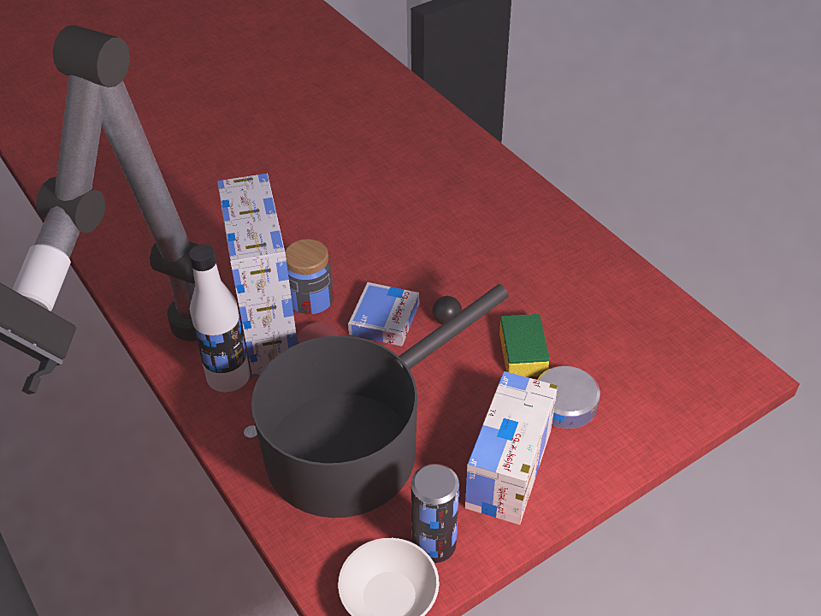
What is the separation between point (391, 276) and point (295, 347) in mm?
293

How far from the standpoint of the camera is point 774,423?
232.5 centimetres

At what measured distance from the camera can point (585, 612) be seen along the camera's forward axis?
200.3 centimetres

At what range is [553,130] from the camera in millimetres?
3117

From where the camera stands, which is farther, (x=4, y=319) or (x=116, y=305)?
(x=116, y=305)

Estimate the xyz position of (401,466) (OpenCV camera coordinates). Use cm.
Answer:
(-1.1, 19.3, 121.5)

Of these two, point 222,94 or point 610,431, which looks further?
point 222,94

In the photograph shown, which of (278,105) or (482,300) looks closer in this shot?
(482,300)

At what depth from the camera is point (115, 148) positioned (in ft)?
3.80

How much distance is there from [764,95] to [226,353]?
2492 mm

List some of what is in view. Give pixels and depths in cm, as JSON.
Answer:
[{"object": "bottle", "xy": [216, 324], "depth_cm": 126.6}, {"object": "box", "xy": [384, 314], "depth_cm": 142.5}]

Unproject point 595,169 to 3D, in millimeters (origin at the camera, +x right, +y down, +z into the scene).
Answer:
(552, -411, 2980)

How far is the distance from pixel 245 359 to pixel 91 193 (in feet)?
1.00

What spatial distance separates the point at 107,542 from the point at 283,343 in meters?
1.01

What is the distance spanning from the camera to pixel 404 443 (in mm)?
1186

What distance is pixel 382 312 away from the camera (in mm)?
1428

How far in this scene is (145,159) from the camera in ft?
3.87

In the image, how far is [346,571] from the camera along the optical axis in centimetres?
114.3
